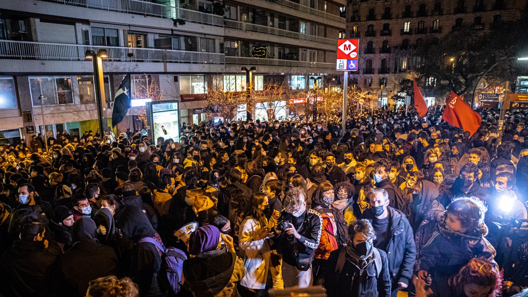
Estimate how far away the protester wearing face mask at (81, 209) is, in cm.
522.3
